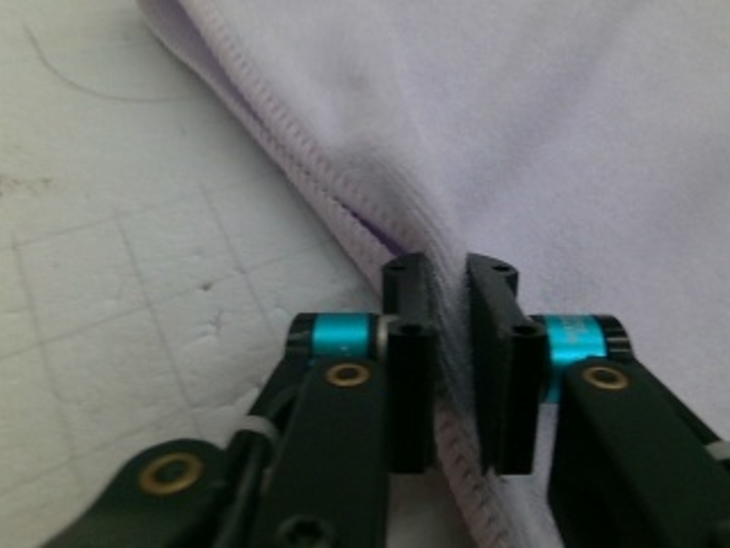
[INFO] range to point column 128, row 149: 4.9in
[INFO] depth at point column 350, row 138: 4.6in
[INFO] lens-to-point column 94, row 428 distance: 3.6in
